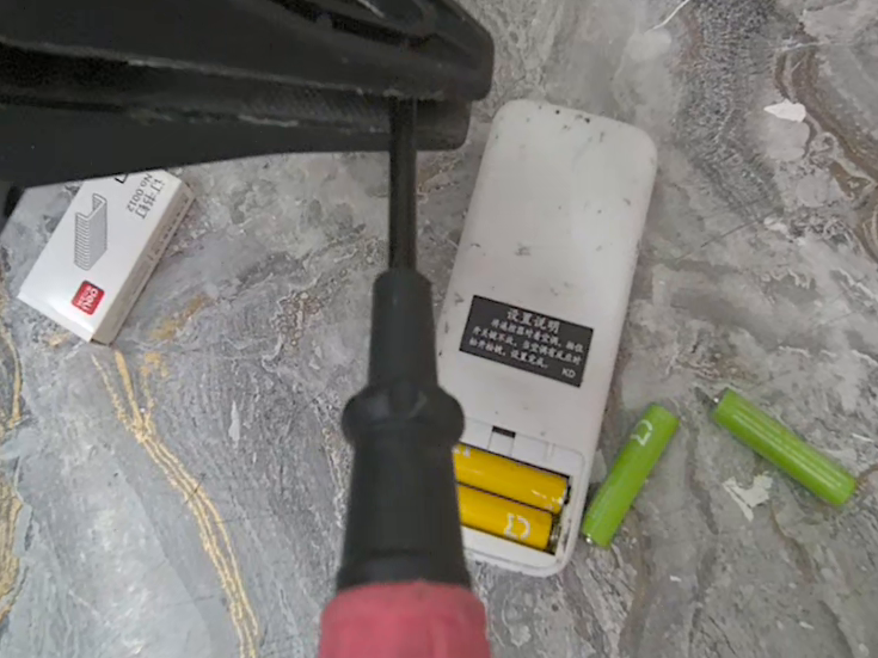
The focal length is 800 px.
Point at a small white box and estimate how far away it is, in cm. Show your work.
Location: (110, 238)
Opposite edges: (61, 220), (152, 270)
Apparent size = sqrt((152 - 61)^2 + (270 - 220)^2) = 104 px
Physical size ≈ 3.4 cm
Depth = focal length * physical size / apparent size = 800 * 3.4 / 104 = 26.2 cm
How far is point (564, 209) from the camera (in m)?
0.248
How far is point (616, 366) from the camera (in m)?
0.254
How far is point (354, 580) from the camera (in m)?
0.090
